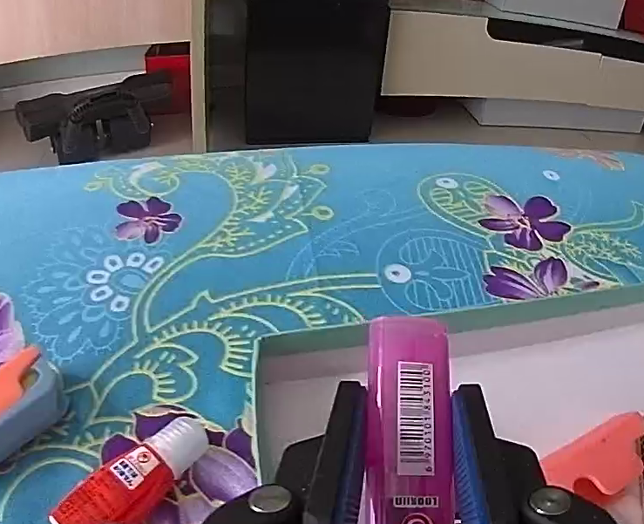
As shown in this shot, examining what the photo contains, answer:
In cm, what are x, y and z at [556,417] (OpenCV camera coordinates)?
(10.8, 7.4, 22.6)

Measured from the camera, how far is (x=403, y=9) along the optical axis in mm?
1177

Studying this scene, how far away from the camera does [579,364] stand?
0.251m

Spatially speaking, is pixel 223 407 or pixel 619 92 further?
pixel 619 92

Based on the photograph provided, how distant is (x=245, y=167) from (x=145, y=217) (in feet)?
0.275

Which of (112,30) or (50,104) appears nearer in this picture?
(50,104)

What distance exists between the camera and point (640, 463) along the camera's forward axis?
0.183m

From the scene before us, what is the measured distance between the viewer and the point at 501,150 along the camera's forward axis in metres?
0.423

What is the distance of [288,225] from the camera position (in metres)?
0.328

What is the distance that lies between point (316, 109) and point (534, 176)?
3.158 ft

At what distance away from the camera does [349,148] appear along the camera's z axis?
0.408 meters

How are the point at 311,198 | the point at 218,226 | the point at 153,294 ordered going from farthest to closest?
the point at 311,198 → the point at 218,226 → the point at 153,294

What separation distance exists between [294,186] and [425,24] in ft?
3.369

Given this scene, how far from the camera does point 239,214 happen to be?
0.333 meters

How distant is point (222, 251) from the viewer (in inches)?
12.08

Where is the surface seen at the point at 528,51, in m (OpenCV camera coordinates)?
(0.538, -0.567, 1.276)

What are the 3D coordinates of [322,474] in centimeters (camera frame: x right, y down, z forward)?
(-0.1, 3.5, 8.4)

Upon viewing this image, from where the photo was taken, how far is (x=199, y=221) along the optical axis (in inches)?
12.88

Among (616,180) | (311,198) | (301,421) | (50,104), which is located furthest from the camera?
(50,104)

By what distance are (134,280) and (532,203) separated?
270 mm

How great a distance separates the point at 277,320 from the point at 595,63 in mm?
1452

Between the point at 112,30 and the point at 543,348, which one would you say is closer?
the point at 543,348

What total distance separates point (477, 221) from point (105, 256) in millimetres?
237
